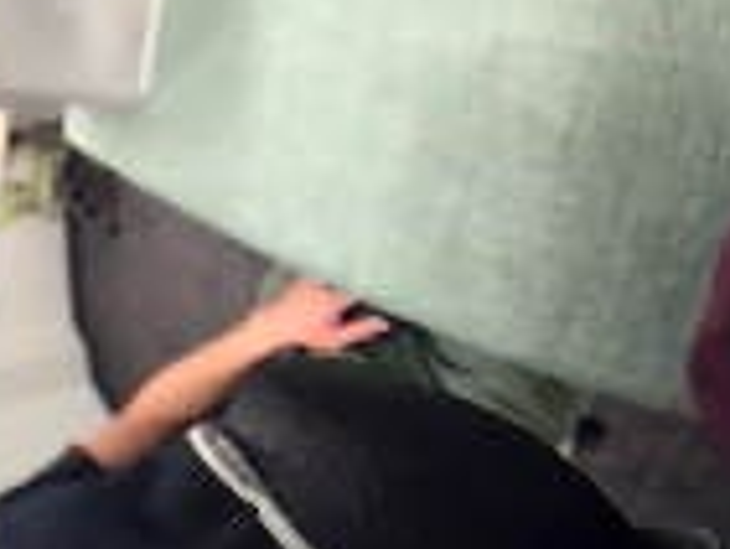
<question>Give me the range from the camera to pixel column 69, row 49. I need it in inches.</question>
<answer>8.3 inches</answer>
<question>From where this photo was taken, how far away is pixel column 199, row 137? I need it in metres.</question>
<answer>0.236 metres</answer>
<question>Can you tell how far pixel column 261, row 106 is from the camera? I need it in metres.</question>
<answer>0.202 metres</answer>
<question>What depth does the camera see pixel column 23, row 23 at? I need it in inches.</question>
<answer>7.0 inches</answer>
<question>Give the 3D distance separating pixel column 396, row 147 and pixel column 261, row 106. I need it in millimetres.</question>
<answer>89 millimetres</answer>
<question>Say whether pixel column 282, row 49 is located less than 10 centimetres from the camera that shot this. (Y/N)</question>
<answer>N</answer>
